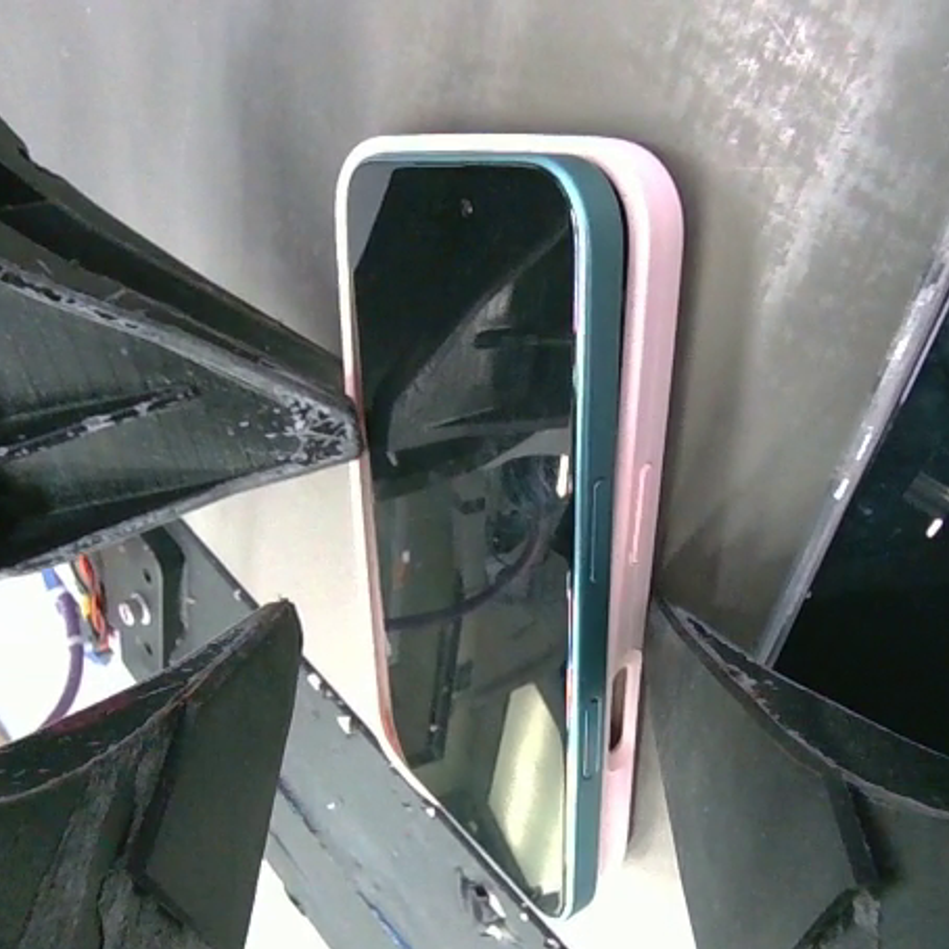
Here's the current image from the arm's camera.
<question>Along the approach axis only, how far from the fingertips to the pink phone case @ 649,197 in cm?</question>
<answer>2.7</answer>
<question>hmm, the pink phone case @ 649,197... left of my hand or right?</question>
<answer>right</answer>
